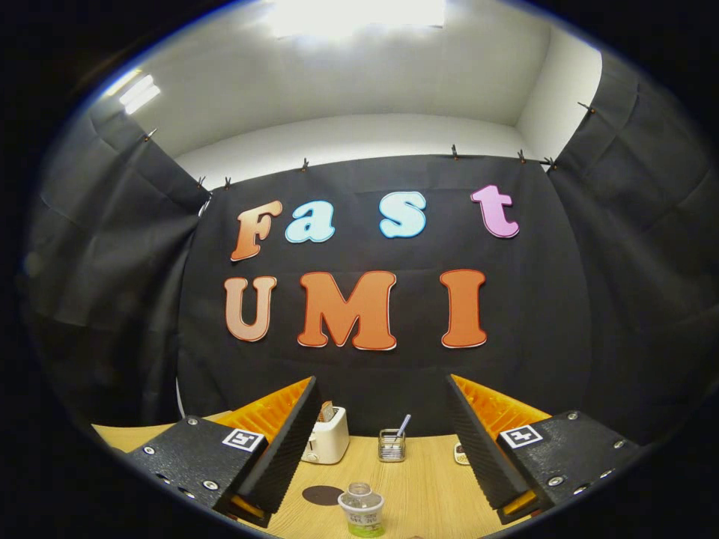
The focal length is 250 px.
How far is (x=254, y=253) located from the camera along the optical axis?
106.4 centimetres

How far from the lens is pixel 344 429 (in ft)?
1.839

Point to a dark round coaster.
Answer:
(322,495)

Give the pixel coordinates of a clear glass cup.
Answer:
(391, 444)

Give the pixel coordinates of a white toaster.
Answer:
(329,439)

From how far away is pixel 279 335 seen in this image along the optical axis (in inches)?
33.77

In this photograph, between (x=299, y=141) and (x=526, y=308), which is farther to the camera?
(x=299, y=141)

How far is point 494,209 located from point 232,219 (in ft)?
4.311

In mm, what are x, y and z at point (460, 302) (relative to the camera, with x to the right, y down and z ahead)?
(330, 124, 748)

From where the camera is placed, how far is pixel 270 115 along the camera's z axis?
197.6 cm

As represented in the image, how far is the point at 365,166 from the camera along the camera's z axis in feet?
3.782

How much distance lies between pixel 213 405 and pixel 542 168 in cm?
210.5

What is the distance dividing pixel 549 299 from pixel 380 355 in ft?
2.082

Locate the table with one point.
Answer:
(422, 487)

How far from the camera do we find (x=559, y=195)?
83.1 centimetres

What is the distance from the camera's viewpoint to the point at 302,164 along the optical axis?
136.9 cm

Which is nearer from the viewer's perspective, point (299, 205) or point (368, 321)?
point (368, 321)

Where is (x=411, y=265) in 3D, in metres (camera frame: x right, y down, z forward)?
(0.180, -0.017, 0.841)

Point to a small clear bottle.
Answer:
(362,510)

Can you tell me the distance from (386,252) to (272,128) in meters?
2.467

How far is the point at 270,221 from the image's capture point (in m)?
1.132

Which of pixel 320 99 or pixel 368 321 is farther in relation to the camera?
pixel 320 99
